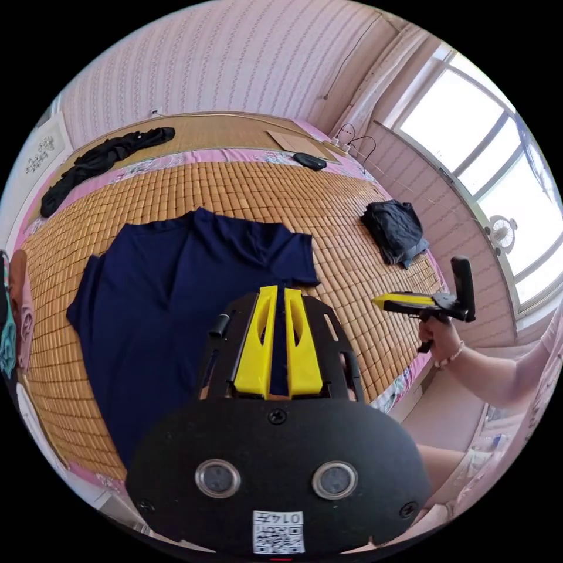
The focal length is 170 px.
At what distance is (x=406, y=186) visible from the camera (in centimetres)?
108.9

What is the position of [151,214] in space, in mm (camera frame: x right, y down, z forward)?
(-350, -191, 333)

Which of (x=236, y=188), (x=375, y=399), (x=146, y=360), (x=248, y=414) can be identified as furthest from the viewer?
(x=236, y=188)

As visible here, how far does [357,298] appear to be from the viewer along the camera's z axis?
1.348 ft

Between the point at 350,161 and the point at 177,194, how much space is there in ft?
3.677

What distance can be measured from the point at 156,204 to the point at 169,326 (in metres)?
0.351

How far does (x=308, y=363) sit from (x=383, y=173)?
75.45 inches

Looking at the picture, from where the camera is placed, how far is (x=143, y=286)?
10.32 inches

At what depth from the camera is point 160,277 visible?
282 mm

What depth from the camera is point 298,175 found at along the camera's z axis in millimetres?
591

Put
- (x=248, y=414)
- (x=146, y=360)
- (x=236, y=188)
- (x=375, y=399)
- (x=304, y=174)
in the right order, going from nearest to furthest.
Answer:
(x=248, y=414) → (x=146, y=360) → (x=375, y=399) → (x=236, y=188) → (x=304, y=174)

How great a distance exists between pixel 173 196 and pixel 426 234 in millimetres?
1755

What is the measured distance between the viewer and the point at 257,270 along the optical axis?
35.4 cm

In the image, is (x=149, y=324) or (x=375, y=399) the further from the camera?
(x=375, y=399)

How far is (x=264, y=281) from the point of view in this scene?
348 mm

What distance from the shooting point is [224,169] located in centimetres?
48.3

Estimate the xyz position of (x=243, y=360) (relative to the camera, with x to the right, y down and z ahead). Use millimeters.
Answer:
(-18, 34, 70)

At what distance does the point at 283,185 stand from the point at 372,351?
0.591 meters

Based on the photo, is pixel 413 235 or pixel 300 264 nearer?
pixel 300 264

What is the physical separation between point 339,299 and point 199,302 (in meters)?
0.318

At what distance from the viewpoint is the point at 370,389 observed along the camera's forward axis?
0.319 m

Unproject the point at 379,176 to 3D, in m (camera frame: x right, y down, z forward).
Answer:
(0.986, -1.113, 1.283)

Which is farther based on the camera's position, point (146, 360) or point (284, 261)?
point (284, 261)
